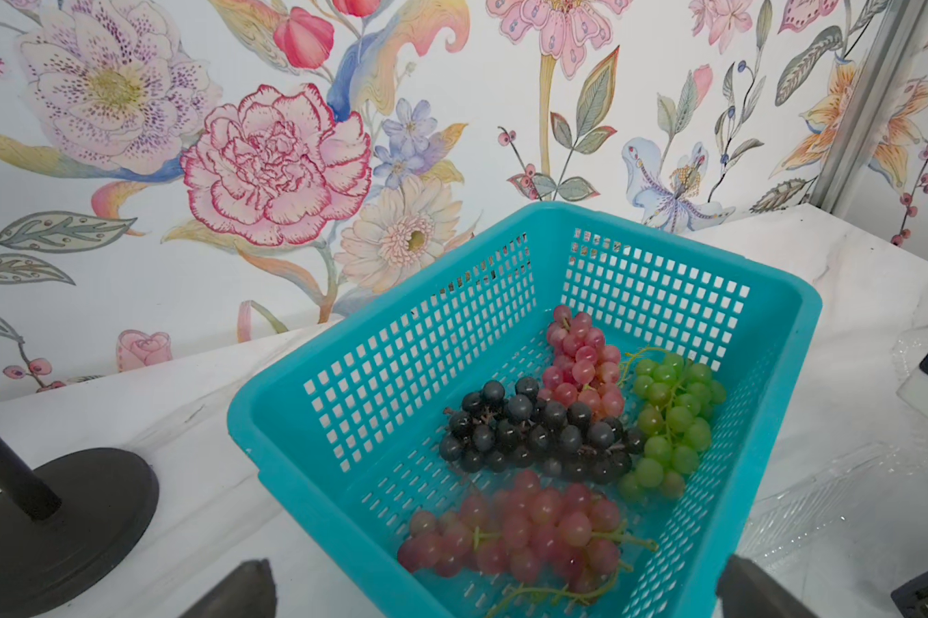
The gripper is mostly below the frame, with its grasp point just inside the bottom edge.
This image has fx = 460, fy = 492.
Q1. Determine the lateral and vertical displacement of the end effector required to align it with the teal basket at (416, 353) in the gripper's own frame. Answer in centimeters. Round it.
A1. left: 6 cm, down: 9 cm

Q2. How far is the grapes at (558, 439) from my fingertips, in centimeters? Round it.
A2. 24 cm

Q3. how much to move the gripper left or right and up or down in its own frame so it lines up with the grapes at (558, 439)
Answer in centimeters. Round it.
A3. right: 4 cm, down: 13 cm

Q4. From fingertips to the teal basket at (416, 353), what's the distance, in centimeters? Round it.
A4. 28 cm

